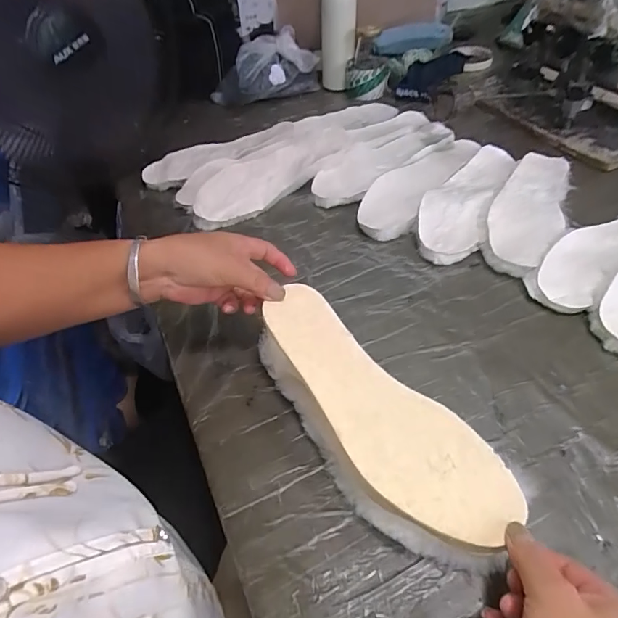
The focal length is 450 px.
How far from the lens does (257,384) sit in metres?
0.456

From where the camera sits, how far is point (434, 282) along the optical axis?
1.768ft

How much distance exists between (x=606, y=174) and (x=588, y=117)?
0.520 ft

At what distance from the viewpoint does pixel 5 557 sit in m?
0.207

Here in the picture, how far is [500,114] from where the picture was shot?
2.579 ft

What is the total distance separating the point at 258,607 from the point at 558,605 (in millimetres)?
198

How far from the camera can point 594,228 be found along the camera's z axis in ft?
1.785

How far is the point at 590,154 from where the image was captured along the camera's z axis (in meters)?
0.684

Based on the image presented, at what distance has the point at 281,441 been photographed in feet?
1.355

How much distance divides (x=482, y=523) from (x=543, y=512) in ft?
0.242

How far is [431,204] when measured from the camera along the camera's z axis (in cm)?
60.3

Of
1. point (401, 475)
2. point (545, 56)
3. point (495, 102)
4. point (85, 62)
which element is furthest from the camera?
point (85, 62)

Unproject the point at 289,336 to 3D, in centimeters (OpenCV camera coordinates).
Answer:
(-1.8, 2.5, 40.5)

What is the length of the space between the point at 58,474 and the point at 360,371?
0.238 m

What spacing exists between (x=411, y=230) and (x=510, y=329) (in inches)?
7.32

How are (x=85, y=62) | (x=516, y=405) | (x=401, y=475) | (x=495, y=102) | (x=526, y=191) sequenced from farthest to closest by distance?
(x=85, y=62), (x=495, y=102), (x=526, y=191), (x=516, y=405), (x=401, y=475)

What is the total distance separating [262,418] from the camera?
431 millimetres

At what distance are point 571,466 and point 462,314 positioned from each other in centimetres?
18.3

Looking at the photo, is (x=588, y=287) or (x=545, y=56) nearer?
(x=588, y=287)

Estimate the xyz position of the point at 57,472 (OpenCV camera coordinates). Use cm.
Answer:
(-15.0, 9.7, 26.6)

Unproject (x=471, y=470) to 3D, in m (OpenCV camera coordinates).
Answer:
(0.123, 0.121, 0.336)

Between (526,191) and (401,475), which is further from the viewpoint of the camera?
(526,191)
